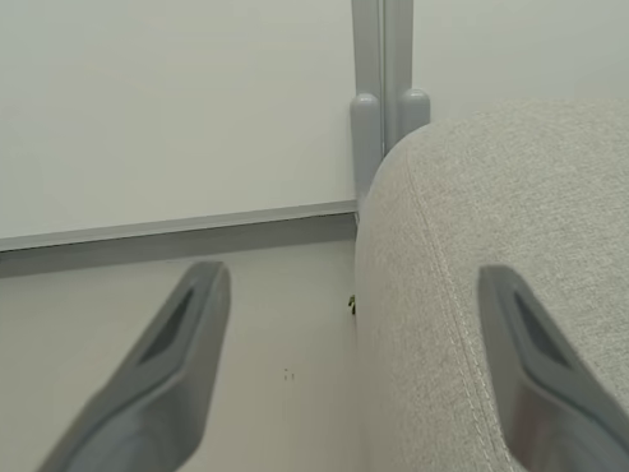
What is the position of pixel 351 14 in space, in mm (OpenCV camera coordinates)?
(46, -273, 764)

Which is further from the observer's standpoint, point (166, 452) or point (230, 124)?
point (230, 124)

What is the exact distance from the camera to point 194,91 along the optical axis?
2.627 ft

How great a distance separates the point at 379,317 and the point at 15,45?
601 millimetres

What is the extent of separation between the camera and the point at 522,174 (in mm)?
390

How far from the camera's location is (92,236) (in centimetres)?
90.5

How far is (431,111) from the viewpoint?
2.753 feet

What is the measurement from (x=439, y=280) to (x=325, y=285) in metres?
0.523

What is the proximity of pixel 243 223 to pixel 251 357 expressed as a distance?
223 mm

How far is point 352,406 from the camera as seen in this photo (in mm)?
692

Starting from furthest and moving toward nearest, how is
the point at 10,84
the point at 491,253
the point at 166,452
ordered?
the point at 10,84, the point at 491,253, the point at 166,452

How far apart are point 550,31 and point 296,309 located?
0.488 metres

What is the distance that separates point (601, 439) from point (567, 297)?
24.1 centimetres

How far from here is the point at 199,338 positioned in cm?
9.4

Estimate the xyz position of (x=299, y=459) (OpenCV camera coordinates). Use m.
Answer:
(-0.016, 0.231, 0.644)

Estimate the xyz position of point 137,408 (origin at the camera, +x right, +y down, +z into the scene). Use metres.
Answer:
(-0.023, 0.022, 0.080)

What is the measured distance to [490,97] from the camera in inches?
32.83

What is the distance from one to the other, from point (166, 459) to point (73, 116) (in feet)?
2.626

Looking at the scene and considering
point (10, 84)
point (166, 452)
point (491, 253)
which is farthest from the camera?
point (10, 84)

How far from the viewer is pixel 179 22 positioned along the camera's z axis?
0.753 meters

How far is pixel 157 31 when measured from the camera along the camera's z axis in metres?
0.756
